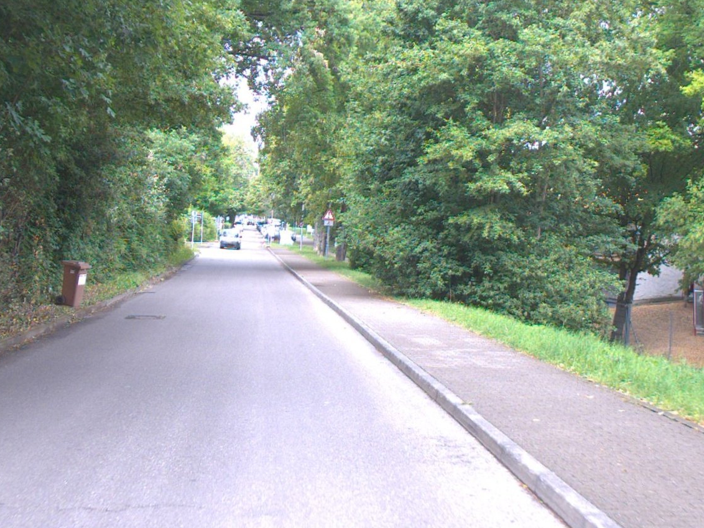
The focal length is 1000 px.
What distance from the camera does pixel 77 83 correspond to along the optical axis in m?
14.8

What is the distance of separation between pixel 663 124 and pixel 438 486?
92.4ft

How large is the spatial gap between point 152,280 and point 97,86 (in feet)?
67.9

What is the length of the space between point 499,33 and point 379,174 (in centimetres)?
547

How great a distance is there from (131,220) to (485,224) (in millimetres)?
9547

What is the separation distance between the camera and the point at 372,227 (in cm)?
2912

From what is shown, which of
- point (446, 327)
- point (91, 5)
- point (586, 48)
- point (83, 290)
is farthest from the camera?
point (586, 48)

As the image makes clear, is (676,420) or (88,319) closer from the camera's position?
(676,420)

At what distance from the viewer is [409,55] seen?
87.0ft

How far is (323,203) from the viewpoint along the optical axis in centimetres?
5772

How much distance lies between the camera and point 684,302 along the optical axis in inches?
1665

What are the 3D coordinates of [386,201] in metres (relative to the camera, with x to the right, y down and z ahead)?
(1.01, -1.74, 29.61)

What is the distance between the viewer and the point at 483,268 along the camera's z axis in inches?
1084

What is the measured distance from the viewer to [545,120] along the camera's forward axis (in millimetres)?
26456

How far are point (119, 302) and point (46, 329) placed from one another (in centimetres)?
815

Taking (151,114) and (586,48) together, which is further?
(586,48)

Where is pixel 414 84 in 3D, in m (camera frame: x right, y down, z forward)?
(1.65, -4.49, 26.45)

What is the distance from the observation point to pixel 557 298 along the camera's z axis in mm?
27793

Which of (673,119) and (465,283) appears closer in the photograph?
(465,283)

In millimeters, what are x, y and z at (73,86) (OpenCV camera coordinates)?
(-3778, -2304, 13514)

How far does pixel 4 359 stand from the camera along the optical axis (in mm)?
13170

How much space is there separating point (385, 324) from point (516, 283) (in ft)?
29.4

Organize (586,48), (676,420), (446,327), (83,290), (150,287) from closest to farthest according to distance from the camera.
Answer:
(676,420) < (446,327) < (83,290) < (586,48) < (150,287)
